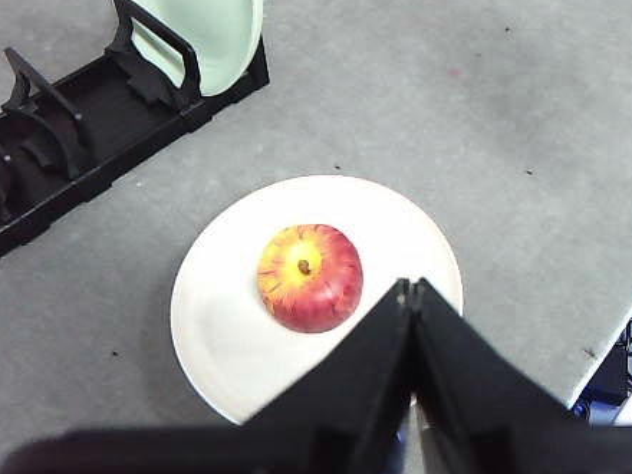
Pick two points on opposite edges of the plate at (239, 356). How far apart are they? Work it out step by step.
Real size ≈ 20.4 cm
Edge pixels: (175, 344), (427, 215)
Apparent size = sqrt((427 - 175)^2 + (344 - 215)^2) = 283 px
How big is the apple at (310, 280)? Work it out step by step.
Real size ≈ 7.9 cm
Edge pixels: (310, 224), (310, 332)
Apparent size = 332 - 224 = 108 px
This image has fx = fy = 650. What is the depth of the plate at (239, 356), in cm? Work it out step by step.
Distance from the camera = focal length * real size / apparent size = 650 * 20.4 / 283 = 46.9 cm
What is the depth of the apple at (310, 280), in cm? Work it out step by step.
Distance from the camera = focal length * real size / apparent size = 650 * 7.9 / 108 = 47.5 cm
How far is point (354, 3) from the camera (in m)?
0.69
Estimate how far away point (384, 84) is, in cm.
62.0
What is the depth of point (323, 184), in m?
0.53
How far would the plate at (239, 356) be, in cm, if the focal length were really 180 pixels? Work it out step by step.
Distance from the camera = focal length * real size / apparent size = 180 * 20.4 / 283 = 13.0 cm
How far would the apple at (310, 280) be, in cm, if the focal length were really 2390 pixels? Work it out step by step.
Distance from the camera = focal length * real size / apparent size = 2390 * 7.9 / 108 = 174.8 cm
